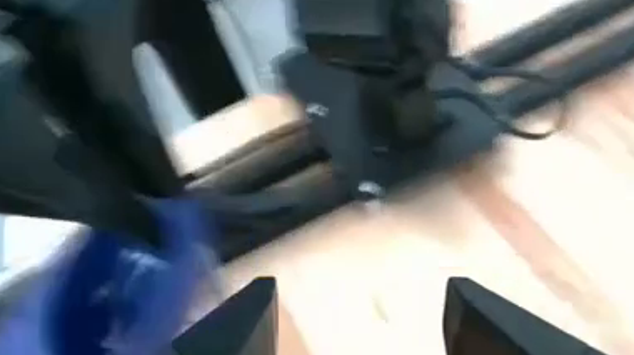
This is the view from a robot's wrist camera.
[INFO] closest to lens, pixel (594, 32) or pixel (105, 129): Pixel (105, 129)
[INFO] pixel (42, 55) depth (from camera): 13.6 cm
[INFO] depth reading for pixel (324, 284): 37.9 cm
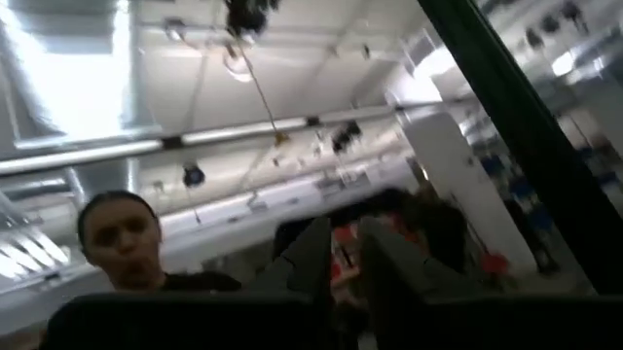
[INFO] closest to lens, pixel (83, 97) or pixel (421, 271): Pixel (421, 271)
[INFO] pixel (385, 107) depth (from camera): 365.2 cm
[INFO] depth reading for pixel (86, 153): 243.9 cm
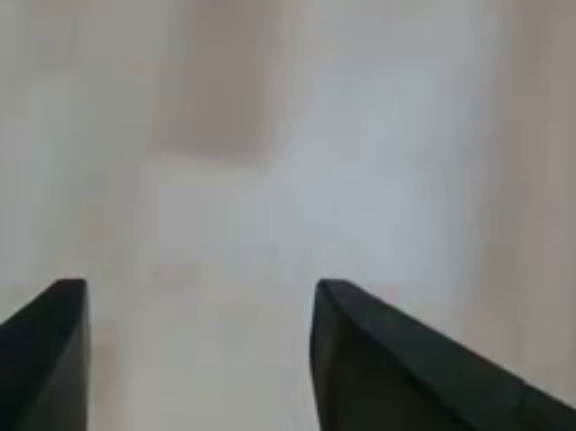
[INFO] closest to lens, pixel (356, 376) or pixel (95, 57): Pixel (356, 376)
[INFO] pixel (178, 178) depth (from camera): 33.3 cm
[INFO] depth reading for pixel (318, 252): 34.9 cm
